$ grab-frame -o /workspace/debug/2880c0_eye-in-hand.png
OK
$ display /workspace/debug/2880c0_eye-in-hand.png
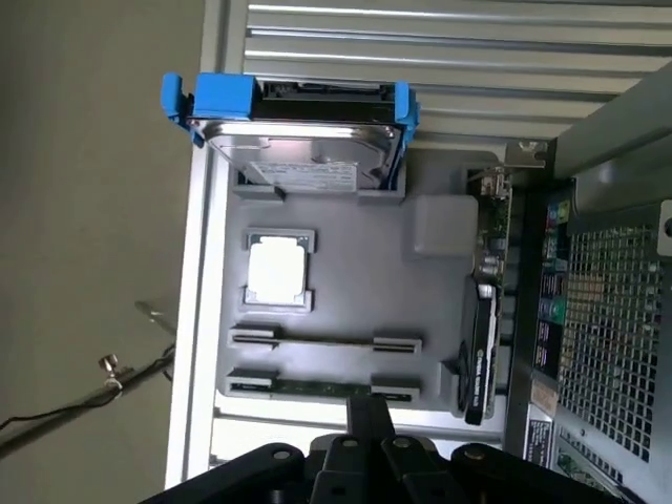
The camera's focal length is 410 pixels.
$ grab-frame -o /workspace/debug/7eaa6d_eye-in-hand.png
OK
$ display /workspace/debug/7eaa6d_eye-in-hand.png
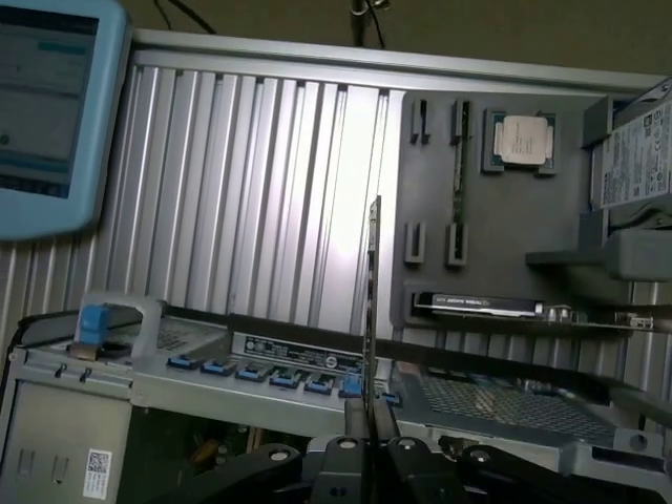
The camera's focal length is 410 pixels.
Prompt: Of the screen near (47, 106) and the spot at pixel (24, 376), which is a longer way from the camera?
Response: screen near (47, 106)

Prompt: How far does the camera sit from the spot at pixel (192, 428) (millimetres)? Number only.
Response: 316

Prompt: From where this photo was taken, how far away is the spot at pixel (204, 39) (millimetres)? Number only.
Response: 397

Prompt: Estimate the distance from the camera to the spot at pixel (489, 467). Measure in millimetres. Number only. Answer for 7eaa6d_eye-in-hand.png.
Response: 89

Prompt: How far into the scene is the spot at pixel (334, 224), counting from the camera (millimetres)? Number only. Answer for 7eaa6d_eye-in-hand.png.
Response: 382

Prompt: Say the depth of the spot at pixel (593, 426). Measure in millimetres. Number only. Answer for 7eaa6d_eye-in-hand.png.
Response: 242

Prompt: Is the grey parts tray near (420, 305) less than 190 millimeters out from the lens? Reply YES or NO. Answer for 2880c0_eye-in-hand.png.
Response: NO

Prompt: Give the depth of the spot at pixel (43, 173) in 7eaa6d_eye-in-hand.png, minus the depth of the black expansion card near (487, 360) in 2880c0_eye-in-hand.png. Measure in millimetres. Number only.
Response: 123

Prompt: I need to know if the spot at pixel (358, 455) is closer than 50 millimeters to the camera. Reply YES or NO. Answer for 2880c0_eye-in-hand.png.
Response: NO

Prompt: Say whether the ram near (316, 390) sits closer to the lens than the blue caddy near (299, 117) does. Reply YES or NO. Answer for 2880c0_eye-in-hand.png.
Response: NO

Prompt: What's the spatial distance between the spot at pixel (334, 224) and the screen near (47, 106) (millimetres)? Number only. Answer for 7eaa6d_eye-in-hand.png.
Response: 282

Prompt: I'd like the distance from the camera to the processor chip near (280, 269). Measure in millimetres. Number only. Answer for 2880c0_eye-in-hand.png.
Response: 317

